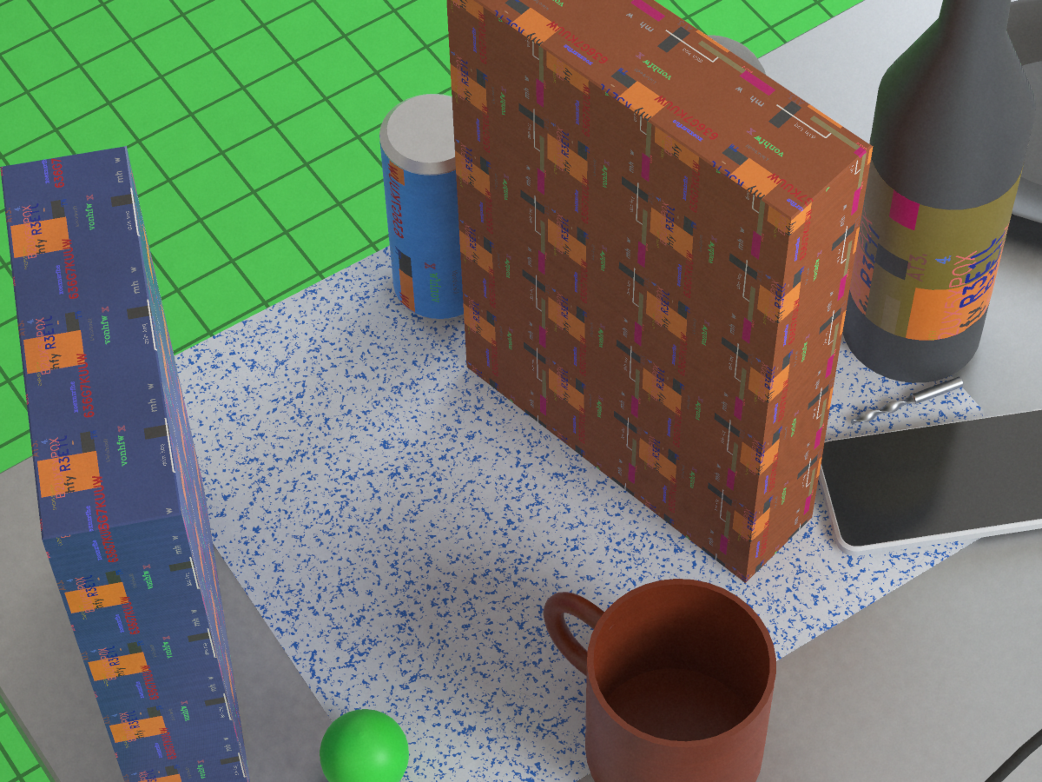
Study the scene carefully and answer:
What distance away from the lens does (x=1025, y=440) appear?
4.256ft

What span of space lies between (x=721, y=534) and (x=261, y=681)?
9.49 inches

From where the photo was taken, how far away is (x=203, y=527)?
3.871ft

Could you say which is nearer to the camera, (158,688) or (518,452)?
(158,688)

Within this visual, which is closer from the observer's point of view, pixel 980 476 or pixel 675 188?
pixel 675 188

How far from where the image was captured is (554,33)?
1069mm

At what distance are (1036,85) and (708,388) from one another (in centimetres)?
39.6

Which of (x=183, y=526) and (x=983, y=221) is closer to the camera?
(x=183, y=526)

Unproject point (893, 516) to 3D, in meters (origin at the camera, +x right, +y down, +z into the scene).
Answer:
(0.191, 0.064, 1.272)

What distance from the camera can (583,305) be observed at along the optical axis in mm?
1192

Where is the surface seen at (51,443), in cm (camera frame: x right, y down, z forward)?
(-18.5, 2.1, 97.8)

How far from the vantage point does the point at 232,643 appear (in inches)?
49.07

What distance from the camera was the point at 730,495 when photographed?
3.967ft

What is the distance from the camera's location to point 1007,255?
1.376 m

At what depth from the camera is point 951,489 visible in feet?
4.203

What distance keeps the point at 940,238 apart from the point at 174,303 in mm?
1033

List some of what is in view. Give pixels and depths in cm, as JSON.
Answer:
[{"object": "mug", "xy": [671, 682], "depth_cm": 122.6}, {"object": "ball", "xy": [364, 748], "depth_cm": 116.7}]

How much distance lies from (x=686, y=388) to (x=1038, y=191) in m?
0.325
